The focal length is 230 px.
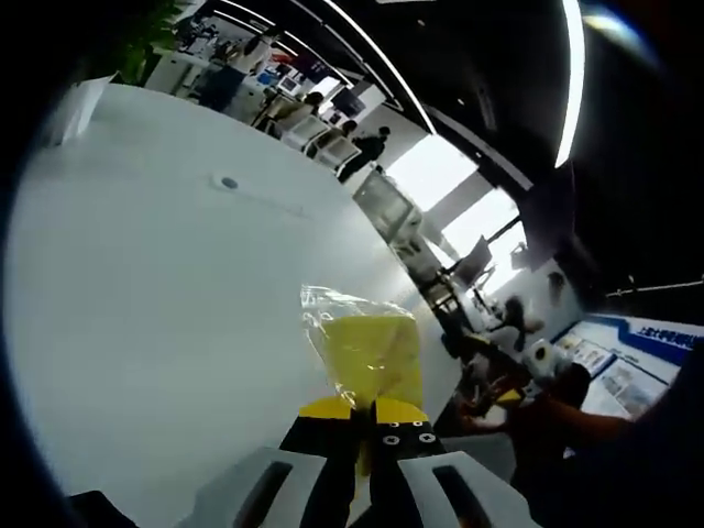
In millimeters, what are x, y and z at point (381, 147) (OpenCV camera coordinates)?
(255, -2049, 3068)

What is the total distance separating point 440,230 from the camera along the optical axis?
172.67 inches

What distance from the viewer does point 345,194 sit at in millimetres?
979

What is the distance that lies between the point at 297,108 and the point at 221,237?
2.530 m

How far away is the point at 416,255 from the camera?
7.885ft

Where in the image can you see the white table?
(154, 297)

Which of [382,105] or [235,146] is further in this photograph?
[382,105]

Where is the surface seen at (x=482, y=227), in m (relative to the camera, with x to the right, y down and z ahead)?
(2.273, -1.098, 3.978)

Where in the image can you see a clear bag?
(369, 352)

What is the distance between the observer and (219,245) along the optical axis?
0.929ft

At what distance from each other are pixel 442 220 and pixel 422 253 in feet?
8.058

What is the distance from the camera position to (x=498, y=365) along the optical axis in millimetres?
368

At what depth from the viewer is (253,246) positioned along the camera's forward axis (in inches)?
13.42

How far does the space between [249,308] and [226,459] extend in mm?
185

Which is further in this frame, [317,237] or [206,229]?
[317,237]

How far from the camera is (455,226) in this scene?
423.5cm

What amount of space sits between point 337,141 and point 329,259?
2592 mm

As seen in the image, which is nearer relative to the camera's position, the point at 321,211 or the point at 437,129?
the point at 321,211

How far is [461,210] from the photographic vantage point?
13.757ft
